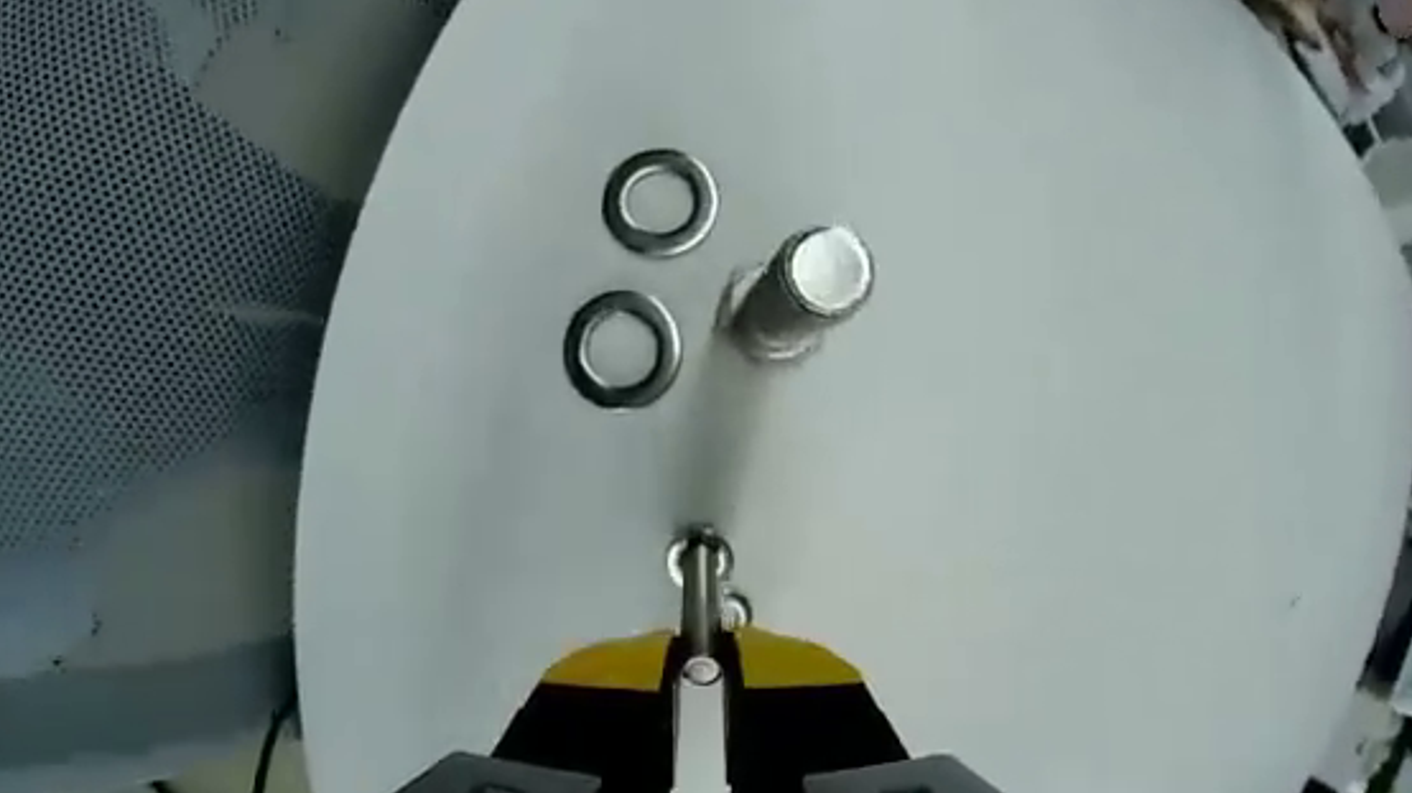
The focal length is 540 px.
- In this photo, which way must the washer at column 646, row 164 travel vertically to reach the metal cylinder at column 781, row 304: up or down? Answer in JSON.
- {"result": "down"}
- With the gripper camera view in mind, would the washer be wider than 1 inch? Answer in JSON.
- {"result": true}
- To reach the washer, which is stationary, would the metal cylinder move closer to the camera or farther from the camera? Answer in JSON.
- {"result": "farther"}
